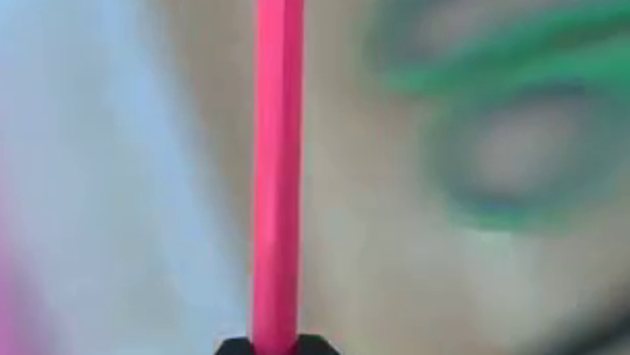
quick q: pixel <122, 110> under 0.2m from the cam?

no

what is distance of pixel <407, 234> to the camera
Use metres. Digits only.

0.200

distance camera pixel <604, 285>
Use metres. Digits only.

0.177

